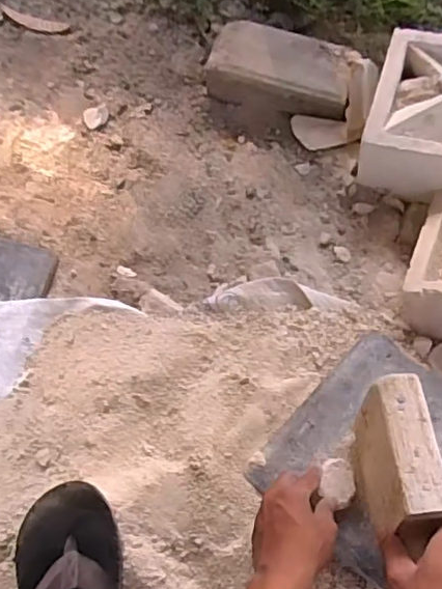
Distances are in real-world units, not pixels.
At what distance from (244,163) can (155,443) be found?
1.515 ft

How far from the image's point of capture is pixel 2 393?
2.425 ft

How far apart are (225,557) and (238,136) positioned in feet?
2.076

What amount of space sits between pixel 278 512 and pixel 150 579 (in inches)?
6.45

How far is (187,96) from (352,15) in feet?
0.972

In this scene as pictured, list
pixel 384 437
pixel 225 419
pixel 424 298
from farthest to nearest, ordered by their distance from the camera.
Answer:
pixel 424 298, pixel 225 419, pixel 384 437

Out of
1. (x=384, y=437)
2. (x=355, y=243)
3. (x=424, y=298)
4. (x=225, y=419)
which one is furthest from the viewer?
(x=355, y=243)

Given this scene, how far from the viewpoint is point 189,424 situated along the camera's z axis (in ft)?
2.197

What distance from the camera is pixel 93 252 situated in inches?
34.39

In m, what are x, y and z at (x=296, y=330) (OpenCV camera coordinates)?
(0.093, 0.049, 0.745)

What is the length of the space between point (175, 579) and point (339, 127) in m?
0.681

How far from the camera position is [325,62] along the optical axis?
37.87 inches

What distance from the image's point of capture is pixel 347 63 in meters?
0.953

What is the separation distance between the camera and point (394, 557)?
0.495m

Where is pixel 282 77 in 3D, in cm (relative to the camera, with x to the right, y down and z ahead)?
(9.3, -29.6, 96.5)

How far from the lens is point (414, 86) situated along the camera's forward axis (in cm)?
90.2

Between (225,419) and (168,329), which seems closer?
(225,419)

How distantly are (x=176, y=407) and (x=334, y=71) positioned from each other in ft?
1.817

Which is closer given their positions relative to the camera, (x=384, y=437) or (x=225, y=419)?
(x=384, y=437)

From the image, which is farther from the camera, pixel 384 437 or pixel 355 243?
pixel 355 243

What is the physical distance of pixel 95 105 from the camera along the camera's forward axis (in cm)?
101.8

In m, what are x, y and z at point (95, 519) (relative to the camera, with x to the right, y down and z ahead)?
(-0.123, 0.222, 0.568)

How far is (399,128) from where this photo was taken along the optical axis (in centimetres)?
86.1
